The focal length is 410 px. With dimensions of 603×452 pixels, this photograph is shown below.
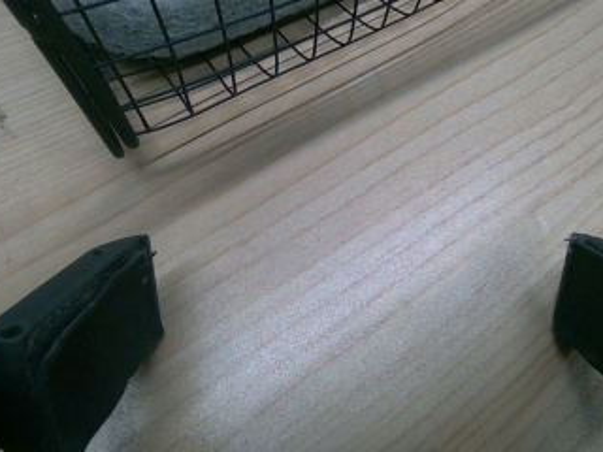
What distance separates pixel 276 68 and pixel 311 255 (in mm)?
63

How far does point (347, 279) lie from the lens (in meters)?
0.103

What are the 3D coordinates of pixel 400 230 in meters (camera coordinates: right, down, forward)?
(0.026, 0.001, 0.108)

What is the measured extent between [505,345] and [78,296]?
9.0 centimetres

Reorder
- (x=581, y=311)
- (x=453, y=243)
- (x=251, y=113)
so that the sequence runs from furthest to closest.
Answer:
(x=251, y=113) > (x=453, y=243) > (x=581, y=311)

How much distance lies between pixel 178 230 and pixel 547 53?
0.134 m

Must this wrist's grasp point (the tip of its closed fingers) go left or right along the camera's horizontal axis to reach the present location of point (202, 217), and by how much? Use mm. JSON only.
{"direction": "left", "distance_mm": 40}

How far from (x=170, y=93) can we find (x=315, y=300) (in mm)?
78

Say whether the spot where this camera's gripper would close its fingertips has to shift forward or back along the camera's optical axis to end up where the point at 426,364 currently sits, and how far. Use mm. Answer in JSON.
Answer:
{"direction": "back", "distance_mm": 19}

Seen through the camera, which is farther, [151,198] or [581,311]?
[151,198]

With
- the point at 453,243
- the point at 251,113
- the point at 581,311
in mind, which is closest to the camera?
the point at 581,311

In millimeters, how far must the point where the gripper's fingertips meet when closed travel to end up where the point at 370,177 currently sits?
21

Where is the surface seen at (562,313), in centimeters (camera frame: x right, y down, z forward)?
(6.0, 2.0, 9.2)

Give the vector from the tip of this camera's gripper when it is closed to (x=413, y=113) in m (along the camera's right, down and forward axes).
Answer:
(0.021, -0.041, 0.013)

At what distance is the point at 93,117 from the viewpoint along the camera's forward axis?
0.315 feet

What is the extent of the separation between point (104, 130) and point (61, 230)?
31 mm

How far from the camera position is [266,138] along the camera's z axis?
12.2 centimetres

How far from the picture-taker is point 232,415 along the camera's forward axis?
90mm

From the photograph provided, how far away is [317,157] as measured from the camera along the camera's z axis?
4.69 inches

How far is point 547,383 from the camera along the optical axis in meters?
0.091

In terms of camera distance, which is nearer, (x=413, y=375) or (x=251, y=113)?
(x=413, y=375)

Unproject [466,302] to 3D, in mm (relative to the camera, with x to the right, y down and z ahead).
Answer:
(41, 19, 99)

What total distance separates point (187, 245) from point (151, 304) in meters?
0.028

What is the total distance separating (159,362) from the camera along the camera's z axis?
3.74 inches

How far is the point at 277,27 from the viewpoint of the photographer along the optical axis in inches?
5.53

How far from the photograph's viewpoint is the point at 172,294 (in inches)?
4.02

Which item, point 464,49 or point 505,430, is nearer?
point 505,430
